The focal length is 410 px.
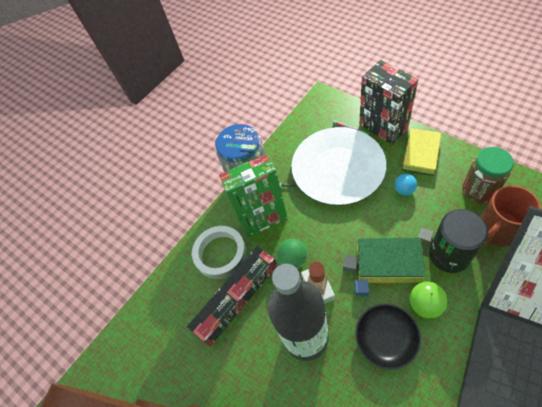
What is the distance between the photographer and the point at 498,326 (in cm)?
65.1

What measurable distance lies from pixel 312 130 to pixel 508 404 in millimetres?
637

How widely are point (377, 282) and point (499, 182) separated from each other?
282 mm

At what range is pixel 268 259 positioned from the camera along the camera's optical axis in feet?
2.45

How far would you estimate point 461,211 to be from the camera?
659 mm

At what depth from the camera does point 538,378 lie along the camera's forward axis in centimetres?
60.5

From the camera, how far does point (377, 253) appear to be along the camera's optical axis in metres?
0.72

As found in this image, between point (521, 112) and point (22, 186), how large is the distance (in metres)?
2.12

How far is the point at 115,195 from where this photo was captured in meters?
1.72

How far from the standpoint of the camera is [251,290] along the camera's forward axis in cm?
73.6

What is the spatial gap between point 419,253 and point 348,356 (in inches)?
8.48

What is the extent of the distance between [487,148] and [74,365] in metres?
0.83

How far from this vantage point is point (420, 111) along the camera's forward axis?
5.598 ft

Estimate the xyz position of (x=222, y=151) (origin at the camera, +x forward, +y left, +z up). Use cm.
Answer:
(75.0, 8.7, 9.5)

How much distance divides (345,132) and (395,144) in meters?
0.11

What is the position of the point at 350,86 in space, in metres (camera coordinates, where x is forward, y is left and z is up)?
(1.839, -0.360, 0.532)

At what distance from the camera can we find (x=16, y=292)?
1559mm

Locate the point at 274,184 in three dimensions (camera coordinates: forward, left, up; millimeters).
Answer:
(712, -7, 33)
